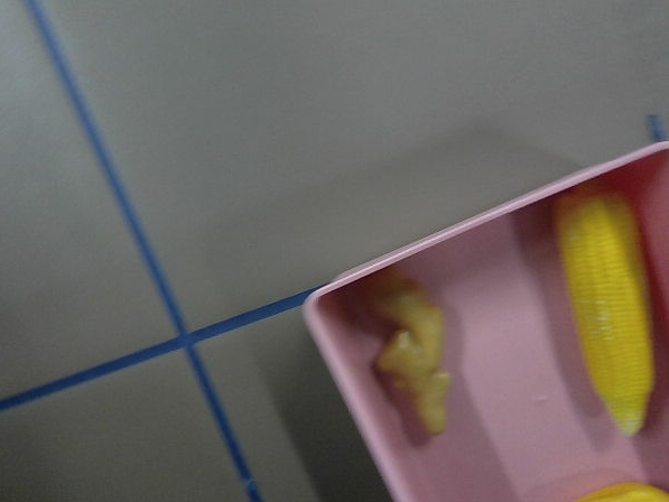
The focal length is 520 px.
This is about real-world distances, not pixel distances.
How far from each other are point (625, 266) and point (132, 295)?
38.3cm

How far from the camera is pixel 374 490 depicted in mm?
436

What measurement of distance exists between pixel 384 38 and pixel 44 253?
32.8 centimetres

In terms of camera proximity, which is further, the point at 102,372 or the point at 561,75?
the point at 102,372

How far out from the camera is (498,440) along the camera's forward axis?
16.60 inches

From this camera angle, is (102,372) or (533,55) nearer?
(533,55)

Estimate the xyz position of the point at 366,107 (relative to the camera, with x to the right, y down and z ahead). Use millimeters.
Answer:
(25, -112, 406)

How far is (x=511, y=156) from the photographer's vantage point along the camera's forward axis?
0.40 m

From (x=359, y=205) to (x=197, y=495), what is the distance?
285mm

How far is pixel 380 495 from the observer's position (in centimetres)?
43.6

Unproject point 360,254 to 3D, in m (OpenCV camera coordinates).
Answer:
(0.021, 0.003, 0.418)

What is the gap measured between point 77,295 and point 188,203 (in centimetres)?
12.4

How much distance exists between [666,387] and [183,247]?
400mm

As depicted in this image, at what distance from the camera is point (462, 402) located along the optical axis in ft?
1.38

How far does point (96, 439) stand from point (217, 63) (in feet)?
1.09

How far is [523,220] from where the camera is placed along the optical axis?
406 millimetres

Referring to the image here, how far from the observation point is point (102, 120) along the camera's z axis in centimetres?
42.0

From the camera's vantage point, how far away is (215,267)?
42.6 centimetres

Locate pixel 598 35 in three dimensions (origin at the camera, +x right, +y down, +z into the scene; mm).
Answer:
(197, -161, 390)

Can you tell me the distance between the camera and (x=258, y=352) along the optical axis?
1.413 ft
